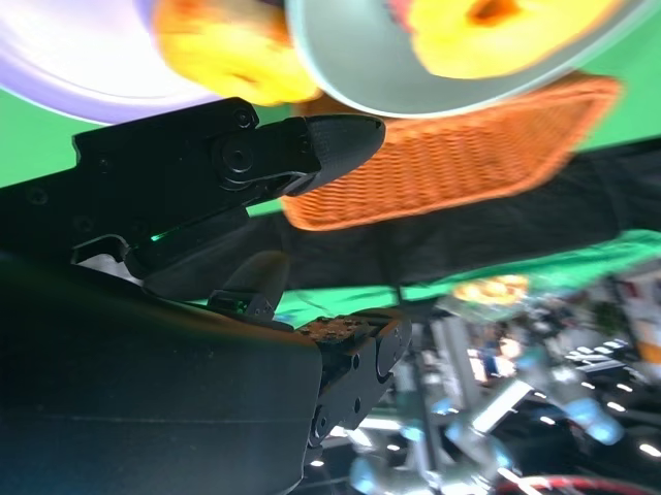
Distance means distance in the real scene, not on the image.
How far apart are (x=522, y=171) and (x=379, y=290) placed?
1.640 ft

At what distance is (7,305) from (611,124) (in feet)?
2.258

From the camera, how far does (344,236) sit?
0.932 meters

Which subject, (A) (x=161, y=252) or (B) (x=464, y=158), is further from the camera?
(B) (x=464, y=158)

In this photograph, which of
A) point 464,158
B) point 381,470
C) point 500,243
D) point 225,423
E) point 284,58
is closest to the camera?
point 225,423

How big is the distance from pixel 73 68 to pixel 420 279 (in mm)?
753

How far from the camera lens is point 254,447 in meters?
0.069

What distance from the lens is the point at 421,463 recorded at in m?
1.540

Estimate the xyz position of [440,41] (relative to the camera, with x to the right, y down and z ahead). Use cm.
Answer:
(5.7, -11.1, 21.6)

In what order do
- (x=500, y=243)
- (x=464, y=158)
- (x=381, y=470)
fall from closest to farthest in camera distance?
(x=464, y=158), (x=500, y=243), (x=381, y=470)

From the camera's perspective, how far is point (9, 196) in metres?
0.062

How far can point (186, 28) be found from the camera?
22.7 centimetres

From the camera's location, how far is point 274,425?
7.2cm

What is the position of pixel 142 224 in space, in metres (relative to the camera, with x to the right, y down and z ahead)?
(-0.035, -0.004, 0.072)

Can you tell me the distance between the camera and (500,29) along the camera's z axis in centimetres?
21.2

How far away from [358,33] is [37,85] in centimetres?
23.0

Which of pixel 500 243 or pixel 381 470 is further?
pixel 381 470

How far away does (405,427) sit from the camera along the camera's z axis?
1.325 m

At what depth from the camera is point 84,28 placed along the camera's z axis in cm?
26.1

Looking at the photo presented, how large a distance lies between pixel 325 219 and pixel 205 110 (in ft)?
1.302

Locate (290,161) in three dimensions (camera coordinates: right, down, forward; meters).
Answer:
(-0.010, -0.019, 0.088)

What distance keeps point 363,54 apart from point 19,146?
32.4 cm

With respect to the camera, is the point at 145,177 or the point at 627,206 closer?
the point at 145,177
